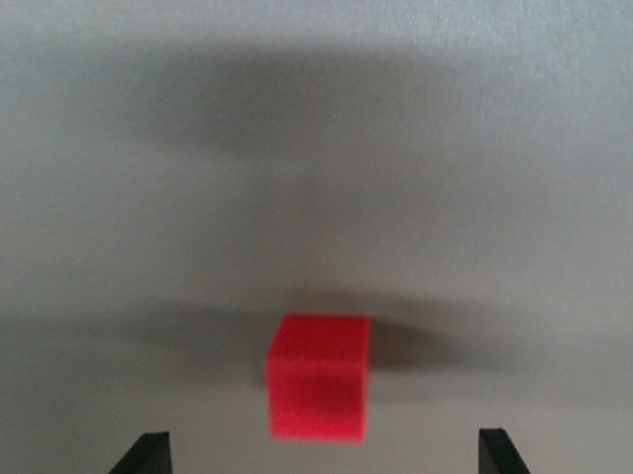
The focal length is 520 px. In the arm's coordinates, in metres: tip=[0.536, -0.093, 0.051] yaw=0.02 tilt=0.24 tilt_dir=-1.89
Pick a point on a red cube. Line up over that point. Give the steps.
Red cube: at (319, 352)
Where the gripper would land: (334, 396)
Gap right in the picture ≈ -0.006 m
Gap up in the picture ≈ 0.013 m
Picture right, in the arm's axes = (cos(yaw), sin(yaw)) = (cos(0.02), sin(0.02)) = (1.000, 0.020)
Picture up, in the arm's axes = (-sin(yaw), cos(yaw)) = (-0.020, 1.000)
Move = gap right × picture right + gap up × picture up = -0.006 × (1.000, 0.020) + 0.013 × (-0.020, 1.000) = (-0.006, 0.013) m
New position = tip + move = (0.536, -0.093) + (-0.006, 0.013) = (0.530, -0.080) m
Length of the move = √((-0.006)² + 0.013²) = 0.014 m
Already lined up (within 0.02 m)? 0.014 < 0.02, so yes
